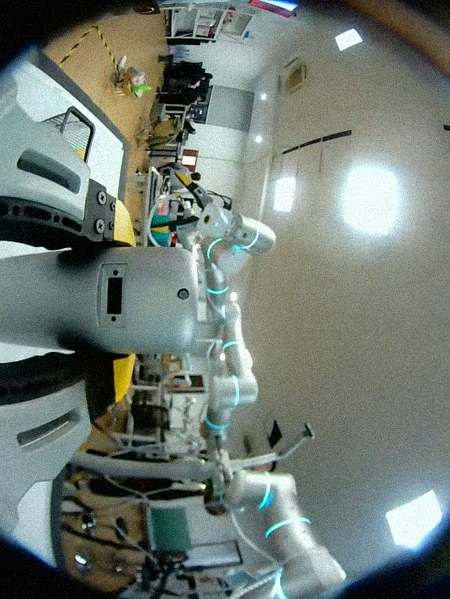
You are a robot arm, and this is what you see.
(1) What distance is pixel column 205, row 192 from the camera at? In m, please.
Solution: 0.46m.
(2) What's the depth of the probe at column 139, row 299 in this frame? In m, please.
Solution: 0.07m.
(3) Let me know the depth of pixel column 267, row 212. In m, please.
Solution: 3.47m.
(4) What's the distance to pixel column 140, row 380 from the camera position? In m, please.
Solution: 4.06m.
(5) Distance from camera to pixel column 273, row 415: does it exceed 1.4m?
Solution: Yep.
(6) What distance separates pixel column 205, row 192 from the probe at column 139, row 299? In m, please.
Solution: 0.49m.
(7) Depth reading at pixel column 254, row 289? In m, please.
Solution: 4.12m.
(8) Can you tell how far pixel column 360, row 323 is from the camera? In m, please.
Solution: 1.55m.
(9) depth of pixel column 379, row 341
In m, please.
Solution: 1.30m.
